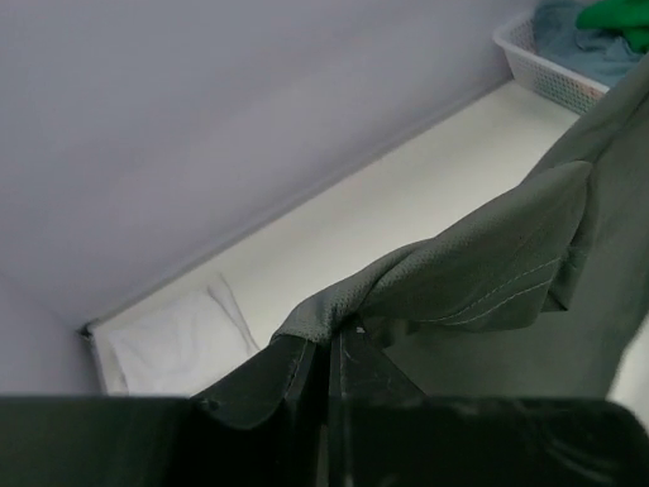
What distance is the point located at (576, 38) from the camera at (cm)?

83.1 centimetres

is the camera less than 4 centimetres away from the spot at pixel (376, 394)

no

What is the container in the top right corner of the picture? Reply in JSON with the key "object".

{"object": "white plastic basket"}

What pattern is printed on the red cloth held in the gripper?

The cloth in the gripper isn't red; it's a plain dark grey-green.

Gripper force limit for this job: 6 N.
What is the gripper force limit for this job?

The gripper force limit is 6 N.

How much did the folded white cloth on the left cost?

I can't tell what the white cloth cost from a photo.

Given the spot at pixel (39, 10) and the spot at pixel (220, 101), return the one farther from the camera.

the spot at pixel (220, 101)

